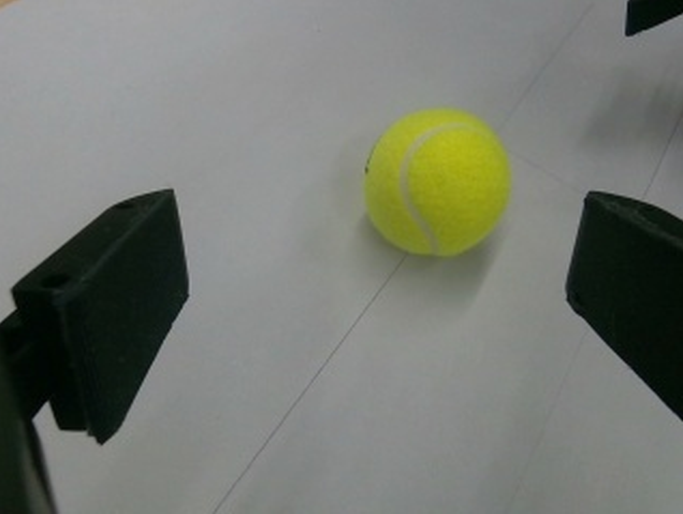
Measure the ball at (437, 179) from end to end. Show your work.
Real size ~ 6.2 cm
Endpoints: (437, 108), (437, 254)
Apparent size = 254 - 108 = 146 px
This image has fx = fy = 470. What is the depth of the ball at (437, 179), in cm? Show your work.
Depth = focal length * real size / apparent size = 470 * 6.2 / 146 = 20.0 cm
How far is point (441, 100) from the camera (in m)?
0.293
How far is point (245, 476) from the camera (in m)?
0.172
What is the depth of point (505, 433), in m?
0.193
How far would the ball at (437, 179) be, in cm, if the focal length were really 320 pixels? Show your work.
Depth = focal length * real size / apparent size = 320 * 6.2 / 146 = 13.6 cm
